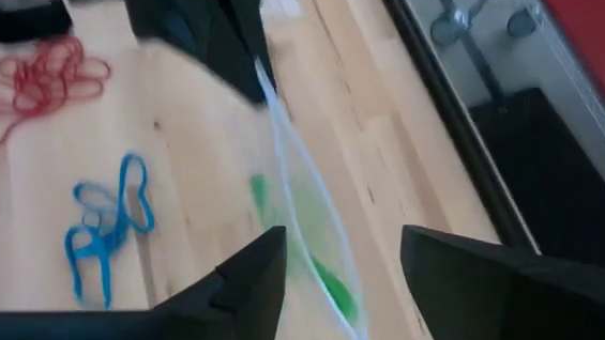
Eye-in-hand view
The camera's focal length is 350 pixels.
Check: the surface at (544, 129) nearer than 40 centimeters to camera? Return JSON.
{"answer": false}
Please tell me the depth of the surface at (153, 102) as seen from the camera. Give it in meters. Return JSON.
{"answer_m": 0.364}
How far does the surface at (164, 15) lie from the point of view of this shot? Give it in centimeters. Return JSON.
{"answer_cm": 16.8}
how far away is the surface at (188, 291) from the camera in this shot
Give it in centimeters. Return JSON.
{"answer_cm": 6.4}
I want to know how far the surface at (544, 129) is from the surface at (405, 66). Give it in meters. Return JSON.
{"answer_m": 0.389}
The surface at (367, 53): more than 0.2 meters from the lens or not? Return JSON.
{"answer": true}
